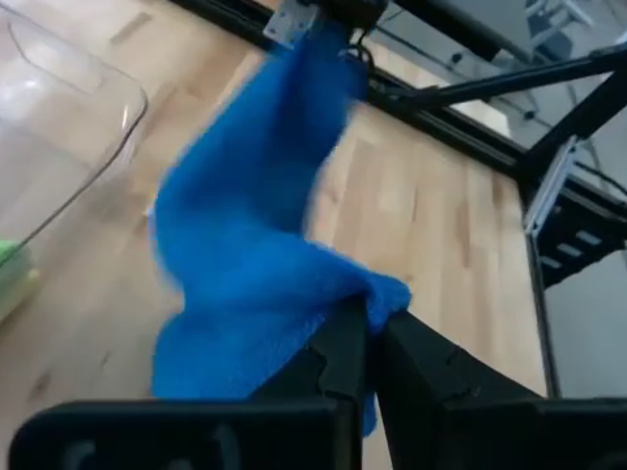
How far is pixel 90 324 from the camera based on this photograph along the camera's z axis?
0.312m

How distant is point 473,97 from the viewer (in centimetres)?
56.9

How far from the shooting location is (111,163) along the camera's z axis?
0.393 meters

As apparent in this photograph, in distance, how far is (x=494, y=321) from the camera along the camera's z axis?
0.470 m

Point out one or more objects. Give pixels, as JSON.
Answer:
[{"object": "clear bin", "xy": [63, 106]}]

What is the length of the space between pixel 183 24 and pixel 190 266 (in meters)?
0.503

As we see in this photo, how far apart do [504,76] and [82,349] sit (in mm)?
559

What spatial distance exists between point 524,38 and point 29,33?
0.852 meters

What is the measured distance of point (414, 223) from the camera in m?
0.509

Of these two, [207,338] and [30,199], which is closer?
[207,338]

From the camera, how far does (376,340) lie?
88 millimetres

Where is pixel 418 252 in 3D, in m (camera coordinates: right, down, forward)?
(0.122, 0.021, 0.485)

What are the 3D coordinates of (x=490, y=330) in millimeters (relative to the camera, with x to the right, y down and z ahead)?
(196, 107, 460)

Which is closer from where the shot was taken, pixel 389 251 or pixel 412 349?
pixel 412 349

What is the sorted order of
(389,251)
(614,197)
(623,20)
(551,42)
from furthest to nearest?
(623,20) > (551,42) > (614,197) > (389,251)

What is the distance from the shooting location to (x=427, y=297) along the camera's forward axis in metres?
0.452

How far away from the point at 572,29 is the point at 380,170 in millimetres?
3012

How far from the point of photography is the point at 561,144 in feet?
1.939
